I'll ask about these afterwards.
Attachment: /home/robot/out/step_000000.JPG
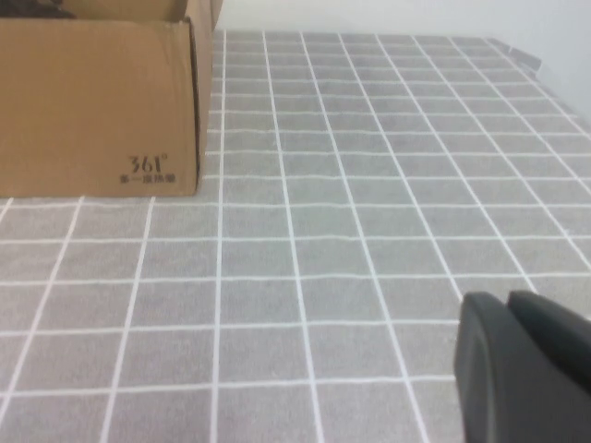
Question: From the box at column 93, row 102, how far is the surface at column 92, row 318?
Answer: around 14 centimetres

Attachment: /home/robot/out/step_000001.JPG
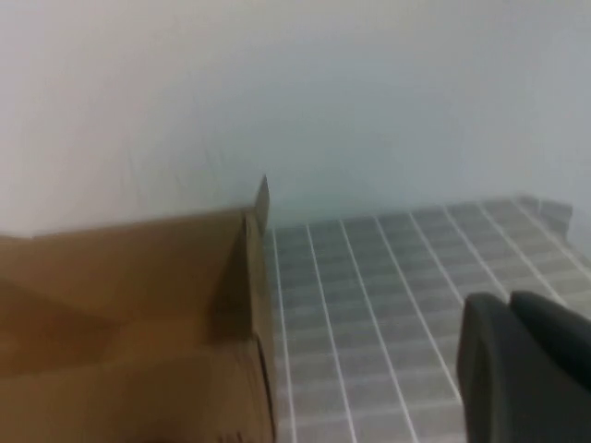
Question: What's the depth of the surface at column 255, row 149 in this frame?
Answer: around 74 centimetres

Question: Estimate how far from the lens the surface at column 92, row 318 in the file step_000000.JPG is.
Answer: around 30 centimetres

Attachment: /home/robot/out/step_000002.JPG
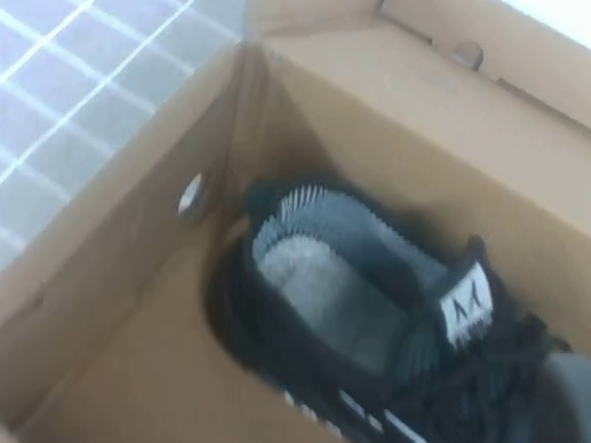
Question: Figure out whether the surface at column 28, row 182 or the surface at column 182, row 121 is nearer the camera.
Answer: the surface at column 182, row 121

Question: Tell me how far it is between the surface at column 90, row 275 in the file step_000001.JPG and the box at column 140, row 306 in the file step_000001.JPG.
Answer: around 6 centimetres

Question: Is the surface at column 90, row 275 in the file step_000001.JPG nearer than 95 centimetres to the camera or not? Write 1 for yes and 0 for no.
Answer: 1

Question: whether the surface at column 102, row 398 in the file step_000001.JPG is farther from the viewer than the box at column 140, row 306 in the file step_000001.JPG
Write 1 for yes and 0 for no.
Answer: 0

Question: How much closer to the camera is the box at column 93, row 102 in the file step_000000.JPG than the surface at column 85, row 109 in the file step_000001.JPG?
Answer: 35 centimetres

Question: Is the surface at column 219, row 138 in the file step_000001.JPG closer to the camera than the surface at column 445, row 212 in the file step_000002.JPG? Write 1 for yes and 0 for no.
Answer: 0

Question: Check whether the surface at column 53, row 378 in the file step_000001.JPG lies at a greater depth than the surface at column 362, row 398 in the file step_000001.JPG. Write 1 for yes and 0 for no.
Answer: 0

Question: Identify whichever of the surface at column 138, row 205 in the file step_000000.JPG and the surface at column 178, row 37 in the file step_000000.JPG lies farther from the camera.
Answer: the surface at column 138, row 205 in the file step_000000.JPG

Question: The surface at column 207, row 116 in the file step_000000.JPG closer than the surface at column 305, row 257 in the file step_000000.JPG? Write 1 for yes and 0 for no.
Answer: 0

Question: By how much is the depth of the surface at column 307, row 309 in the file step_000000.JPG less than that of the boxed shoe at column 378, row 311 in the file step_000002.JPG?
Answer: 15 centimetres

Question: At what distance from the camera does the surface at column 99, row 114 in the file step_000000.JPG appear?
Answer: around 35 centimetres

